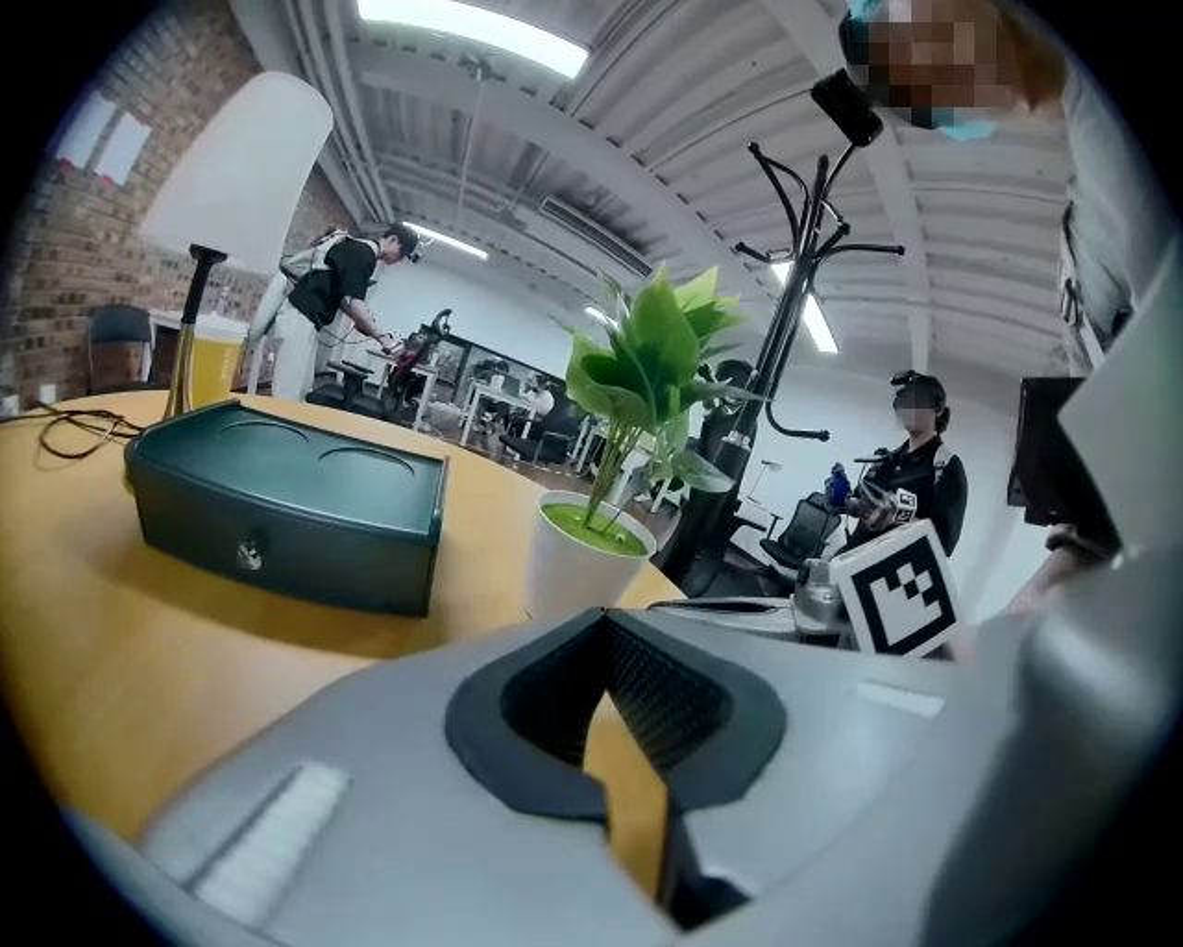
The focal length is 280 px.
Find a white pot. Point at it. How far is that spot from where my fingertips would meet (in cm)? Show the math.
Where the fingertips would meet: at (619, 601), depth ≈ 11.0 cm
White pot: at (588, 555), depth ≈ 18.0 cm
Ahead = object depth − fingertip depth = 18.0 − 11.0 = 7.0 cm
Right of the fingertips ≈ -1.5 cm
Down from the fingertips ≈ 0.1 cm
Distance = √(ahead² + right² + down²) = √(7.0² + (-1.5)² + 0.1²) = 7.2 cm
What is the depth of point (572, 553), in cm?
18.1
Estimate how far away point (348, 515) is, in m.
0.133
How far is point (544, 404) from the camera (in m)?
3.546
